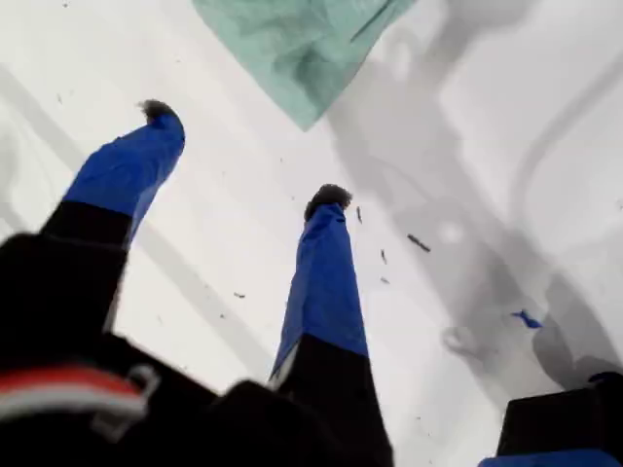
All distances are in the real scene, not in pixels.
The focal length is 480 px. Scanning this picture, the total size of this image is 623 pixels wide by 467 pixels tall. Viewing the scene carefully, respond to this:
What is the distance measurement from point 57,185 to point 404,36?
0.32 meters

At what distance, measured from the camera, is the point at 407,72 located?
245 mm

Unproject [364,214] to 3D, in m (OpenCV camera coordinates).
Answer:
(0.033, -0.012, 0.282)

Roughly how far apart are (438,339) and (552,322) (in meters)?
0.06

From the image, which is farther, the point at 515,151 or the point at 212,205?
the point at 212,205

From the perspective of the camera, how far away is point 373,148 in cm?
26.7

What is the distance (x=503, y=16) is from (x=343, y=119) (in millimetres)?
92

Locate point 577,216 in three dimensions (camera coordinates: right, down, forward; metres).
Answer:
(0.129, -0.009, 0.231)

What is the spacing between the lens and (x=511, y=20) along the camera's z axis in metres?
0.22

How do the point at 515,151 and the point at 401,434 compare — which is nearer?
the point at 515,151

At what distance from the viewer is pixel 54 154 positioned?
1.332ft

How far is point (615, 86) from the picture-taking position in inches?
8.15

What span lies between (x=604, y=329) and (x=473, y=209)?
0.09 metres

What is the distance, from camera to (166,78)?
316mm

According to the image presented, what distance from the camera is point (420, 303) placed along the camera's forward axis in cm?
28.3

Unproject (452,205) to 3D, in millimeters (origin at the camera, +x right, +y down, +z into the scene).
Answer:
(77, -15, 257)

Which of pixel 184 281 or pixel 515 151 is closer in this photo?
pixel 515 151

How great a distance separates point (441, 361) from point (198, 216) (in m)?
0.19

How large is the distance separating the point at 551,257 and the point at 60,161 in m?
0.38

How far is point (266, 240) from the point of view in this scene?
0.32 m

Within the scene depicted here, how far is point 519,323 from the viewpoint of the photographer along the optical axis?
0.852 feet
